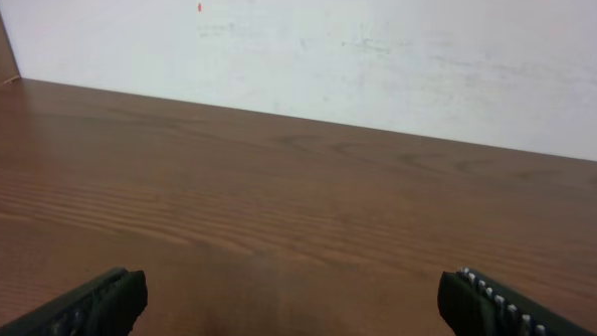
From the camera, how far is the point at (100, 81) (centimetres)? Just the number.
Answer: 60.5
How far from the camera would you say the point at (258, 250) is (centimetres)? Just the number.
Answer: 32.4
Give the depth of the point at (448, 306) relative to the camera. Use centimetres. Just the number.
Answer: 9.5
How far is the point at (448, 306) away from the point at (57, 85) (centimetres)? Just the number.
Answer: 73.7
So is the point at (57, 85) further from the camera than 140 cm, would you say? (Y/N)
Answer: N
From where this photo was taken, how far away is the point at (559, 158) (centimetres)? Just the number.
Answer: 61.9
Tell me: the point at (353, 170) or the point at (459, 127), which is nearer the camera?
Answer: point at (353, 170)
